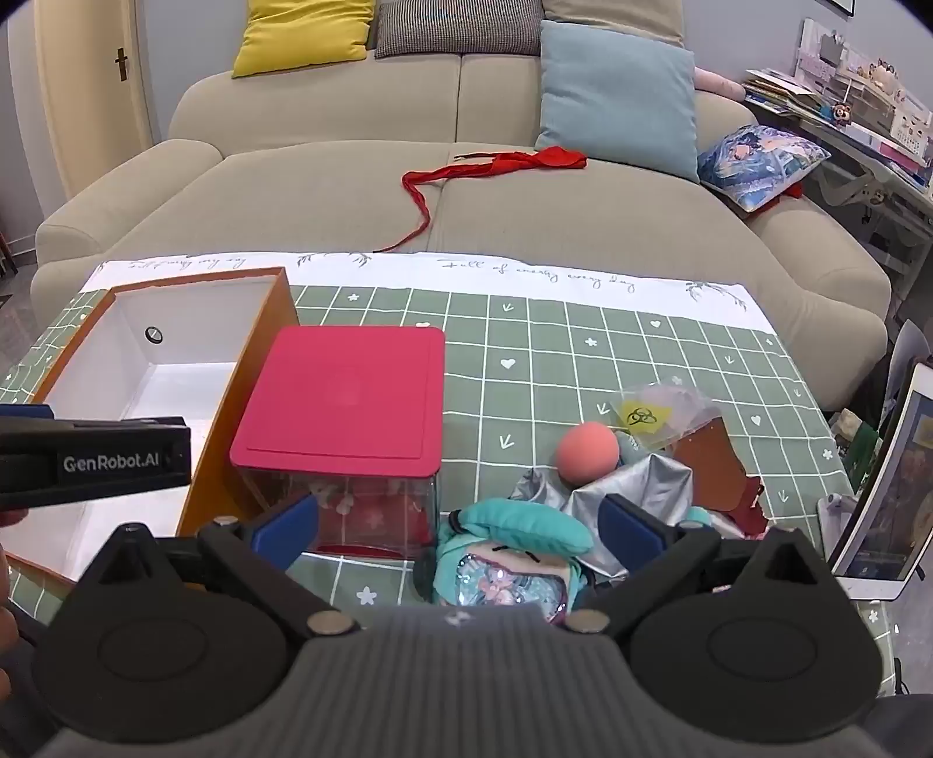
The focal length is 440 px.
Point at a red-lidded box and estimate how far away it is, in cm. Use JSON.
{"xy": [344, 409], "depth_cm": 23.7}
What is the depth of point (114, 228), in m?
0.70
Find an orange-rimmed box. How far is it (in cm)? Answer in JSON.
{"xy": [182, 346], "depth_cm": 39.6}
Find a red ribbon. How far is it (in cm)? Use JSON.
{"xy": [555, 156], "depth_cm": 81.2}
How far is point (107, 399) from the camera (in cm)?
33.4
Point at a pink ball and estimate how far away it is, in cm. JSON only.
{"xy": [588, 451], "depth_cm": 31.5}
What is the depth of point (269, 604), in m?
0.06
